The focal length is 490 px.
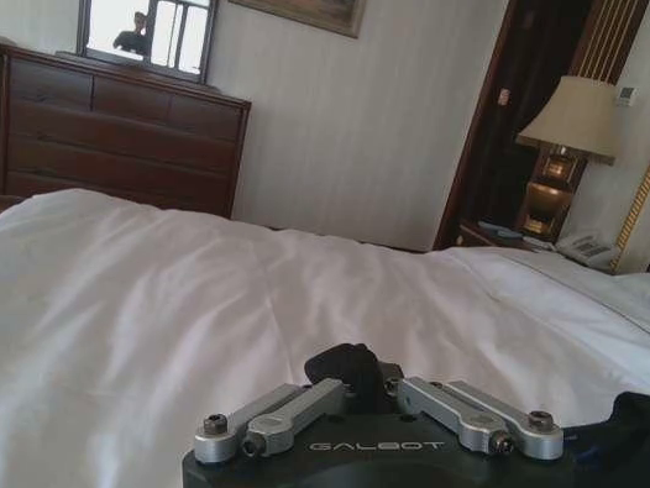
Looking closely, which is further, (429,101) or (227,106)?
(429,101)

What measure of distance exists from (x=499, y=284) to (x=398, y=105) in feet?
7.515

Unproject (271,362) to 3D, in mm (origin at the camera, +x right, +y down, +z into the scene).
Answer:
(-68, 151, 617)

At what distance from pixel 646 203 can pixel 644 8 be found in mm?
912

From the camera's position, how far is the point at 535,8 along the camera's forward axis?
308.5 centimetres

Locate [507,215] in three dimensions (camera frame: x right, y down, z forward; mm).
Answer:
(1273, -197, 3376)

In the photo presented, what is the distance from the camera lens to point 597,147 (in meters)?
2.039

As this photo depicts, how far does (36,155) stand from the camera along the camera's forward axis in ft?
7.929

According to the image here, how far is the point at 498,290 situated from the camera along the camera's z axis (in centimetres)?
121.8

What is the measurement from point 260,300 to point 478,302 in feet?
1.646

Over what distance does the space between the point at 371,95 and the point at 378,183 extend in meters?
0.588

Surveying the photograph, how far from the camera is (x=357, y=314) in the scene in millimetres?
840

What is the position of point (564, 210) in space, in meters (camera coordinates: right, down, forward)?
(1.125, -0.156, 2.265)

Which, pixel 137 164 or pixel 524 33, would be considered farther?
pixel 524 33

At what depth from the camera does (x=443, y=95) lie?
10.918 ft

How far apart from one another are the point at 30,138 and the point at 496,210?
9.278 feet

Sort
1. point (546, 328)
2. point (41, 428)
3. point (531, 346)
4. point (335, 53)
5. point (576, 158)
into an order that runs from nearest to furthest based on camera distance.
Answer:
point (41, 428)
point (531, 346)
point (546, 328)
point (576, 158)
point (335, 53)

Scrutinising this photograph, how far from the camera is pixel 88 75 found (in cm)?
236.3

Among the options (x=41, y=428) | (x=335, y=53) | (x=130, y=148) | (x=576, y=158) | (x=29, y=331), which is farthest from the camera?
(x=335, y=53)

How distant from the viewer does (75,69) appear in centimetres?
234.5

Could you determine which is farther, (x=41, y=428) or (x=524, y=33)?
(x=524, y=33)

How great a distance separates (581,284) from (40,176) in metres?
2.444

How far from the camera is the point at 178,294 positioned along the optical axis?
2.453 feet
